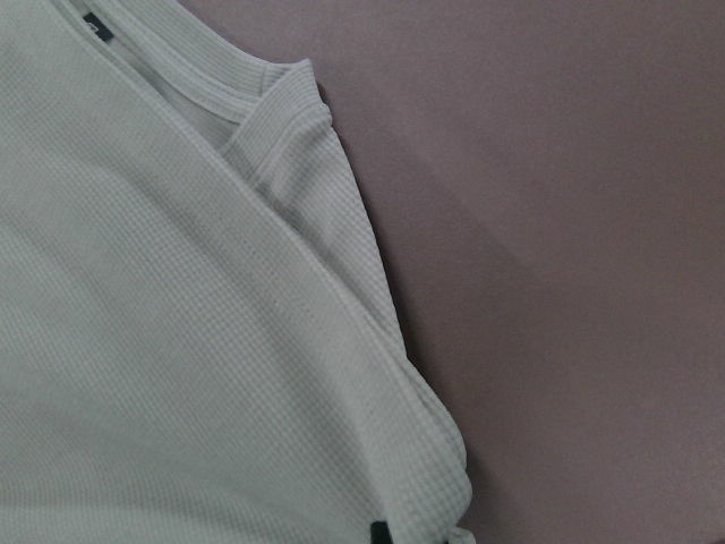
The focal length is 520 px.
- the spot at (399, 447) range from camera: 155 mm.
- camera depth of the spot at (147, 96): 205 mm.
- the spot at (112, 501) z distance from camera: 205 mm.
